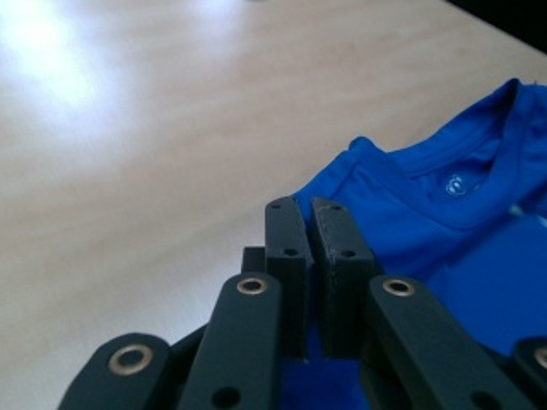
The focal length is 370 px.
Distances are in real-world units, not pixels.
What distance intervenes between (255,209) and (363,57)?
213mm

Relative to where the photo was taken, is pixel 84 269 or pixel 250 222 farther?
pixel 250 222

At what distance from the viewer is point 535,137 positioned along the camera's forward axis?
23.1 centimetres

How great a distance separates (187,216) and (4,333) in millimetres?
87

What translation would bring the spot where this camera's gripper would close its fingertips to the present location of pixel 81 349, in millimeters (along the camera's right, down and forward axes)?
(-83, 48, 26)

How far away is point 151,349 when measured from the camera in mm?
60

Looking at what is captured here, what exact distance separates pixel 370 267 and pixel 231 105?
0.198 metres

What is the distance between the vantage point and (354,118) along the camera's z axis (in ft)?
0.881

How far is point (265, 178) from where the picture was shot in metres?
0.214

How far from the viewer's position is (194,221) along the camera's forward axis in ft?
0.611

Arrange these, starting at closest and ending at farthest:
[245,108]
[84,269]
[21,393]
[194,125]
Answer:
[21,393], [84,269], [194,125], [245,108]

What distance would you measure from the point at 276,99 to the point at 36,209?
0.166 metres

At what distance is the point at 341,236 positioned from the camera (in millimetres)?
88

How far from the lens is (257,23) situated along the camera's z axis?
34.0 centimetres

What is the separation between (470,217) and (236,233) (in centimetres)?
12.5

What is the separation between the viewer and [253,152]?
0.741ft

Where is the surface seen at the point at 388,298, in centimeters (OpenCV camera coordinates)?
(2.2, 1.8, 7.0)

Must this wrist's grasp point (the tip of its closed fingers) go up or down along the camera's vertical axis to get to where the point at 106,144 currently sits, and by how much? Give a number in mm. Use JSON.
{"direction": "up", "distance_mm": 41}

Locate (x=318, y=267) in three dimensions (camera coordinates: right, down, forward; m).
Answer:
(0.011, 0.015, 0.087)

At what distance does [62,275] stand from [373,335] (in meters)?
0.137

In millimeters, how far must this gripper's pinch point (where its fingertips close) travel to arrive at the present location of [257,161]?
115

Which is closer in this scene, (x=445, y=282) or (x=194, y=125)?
(x=445, y=282)

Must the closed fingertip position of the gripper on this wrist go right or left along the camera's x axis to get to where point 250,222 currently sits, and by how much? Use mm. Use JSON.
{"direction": "left", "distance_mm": 22}

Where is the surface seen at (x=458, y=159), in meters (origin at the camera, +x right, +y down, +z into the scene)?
(0.110, -0.027, 0.221)

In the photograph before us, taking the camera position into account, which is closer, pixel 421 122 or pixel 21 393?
pixel 21 393

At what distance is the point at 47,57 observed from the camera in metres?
0.250

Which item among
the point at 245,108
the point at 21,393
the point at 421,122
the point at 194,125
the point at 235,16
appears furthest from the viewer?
the point at 235,16
